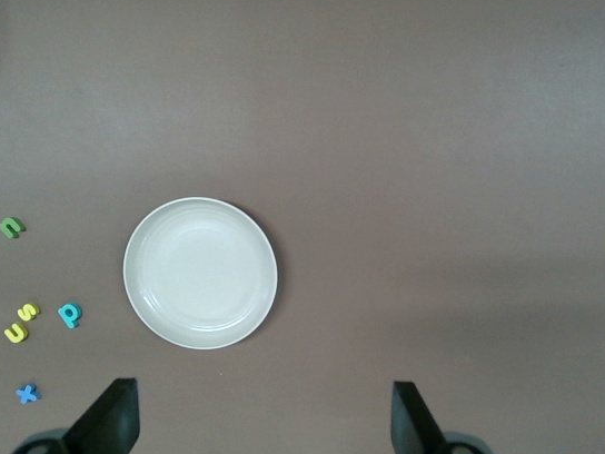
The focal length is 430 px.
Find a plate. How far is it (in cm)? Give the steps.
Position in the image: (199, 259)
Endpoints: (145, 218), (255, 328)
Size in pixels = √((255 − 145)² + (328 − 218)²) = 156 px
Actual size ≈ 19.8 cm
Depth = focal length × actual size / size in pixels = 430 × 19.8 / 156 = 54.6 cm
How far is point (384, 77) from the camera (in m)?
0.526
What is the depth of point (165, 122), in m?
0.546
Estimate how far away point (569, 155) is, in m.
0.528
